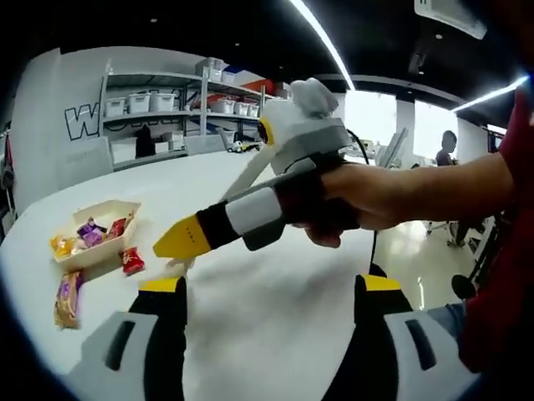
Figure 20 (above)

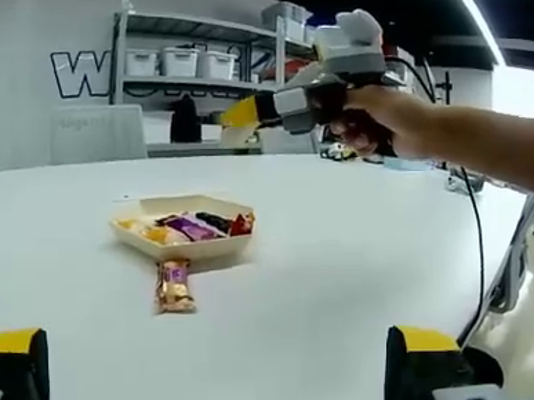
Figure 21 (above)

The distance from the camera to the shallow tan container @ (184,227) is 1.2 ft.
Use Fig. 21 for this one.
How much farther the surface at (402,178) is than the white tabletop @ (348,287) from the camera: 2.8 ft.
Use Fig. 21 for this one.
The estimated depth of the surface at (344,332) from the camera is 0.8 ft.
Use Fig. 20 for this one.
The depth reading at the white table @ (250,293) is 0.5 ft.
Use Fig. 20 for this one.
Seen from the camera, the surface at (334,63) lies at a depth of 10.5 ft.
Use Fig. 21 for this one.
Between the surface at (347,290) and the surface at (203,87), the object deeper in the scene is the surface at (203,87).
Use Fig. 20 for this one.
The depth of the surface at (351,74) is 11.9 ft.
